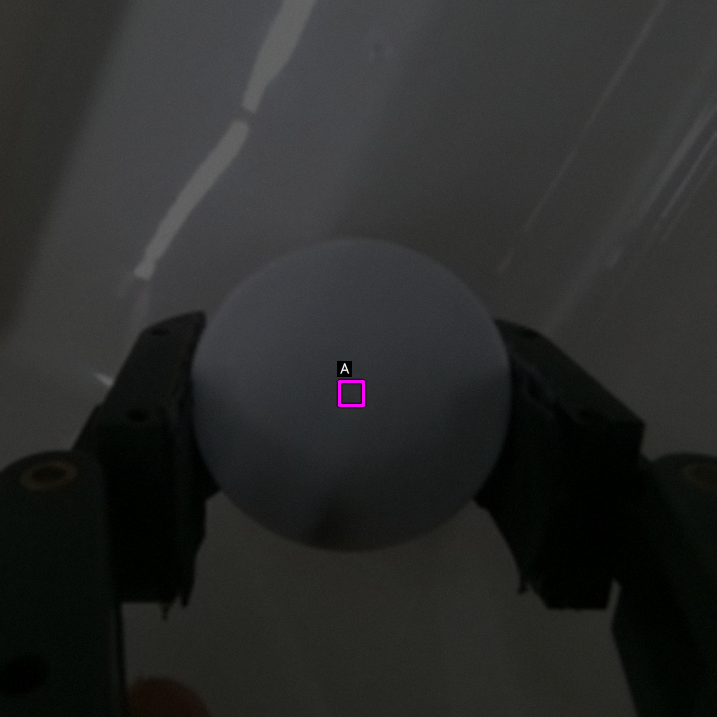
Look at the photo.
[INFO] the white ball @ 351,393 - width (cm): 4.4
